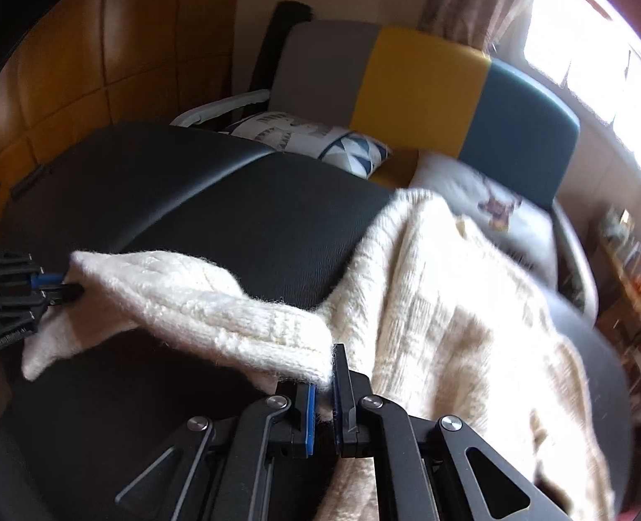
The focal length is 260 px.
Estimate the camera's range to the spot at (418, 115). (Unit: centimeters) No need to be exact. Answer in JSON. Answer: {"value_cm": 70}
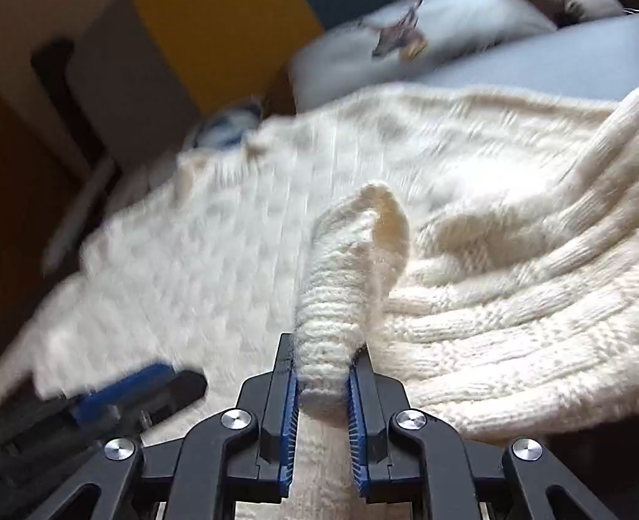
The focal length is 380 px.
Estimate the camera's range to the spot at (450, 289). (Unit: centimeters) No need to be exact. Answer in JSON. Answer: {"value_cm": 14}
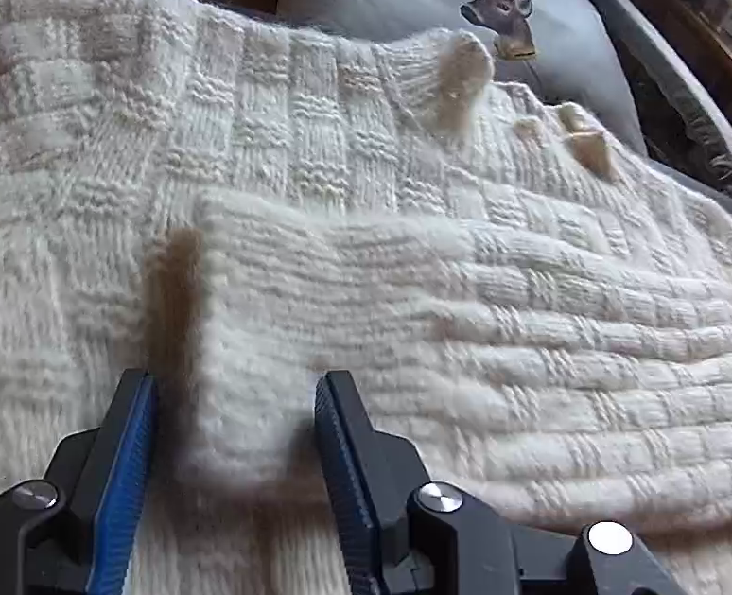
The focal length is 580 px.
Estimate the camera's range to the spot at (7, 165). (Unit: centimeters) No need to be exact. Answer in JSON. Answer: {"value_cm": 13}
